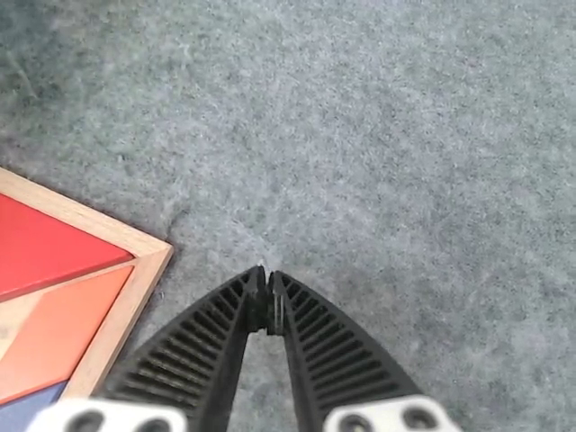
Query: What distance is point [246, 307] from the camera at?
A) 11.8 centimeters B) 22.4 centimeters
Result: A) 11.8 centimeters
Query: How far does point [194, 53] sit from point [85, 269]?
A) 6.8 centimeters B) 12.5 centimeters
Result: B) 12.5 centimeters
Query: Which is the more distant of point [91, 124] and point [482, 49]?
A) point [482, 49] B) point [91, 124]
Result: A) point [482, 49]
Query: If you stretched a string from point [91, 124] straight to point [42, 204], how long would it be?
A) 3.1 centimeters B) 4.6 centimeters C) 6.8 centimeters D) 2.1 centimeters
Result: B) 4.6 centimeters
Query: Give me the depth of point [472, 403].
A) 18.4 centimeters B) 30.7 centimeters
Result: A) 18.4 centimeters
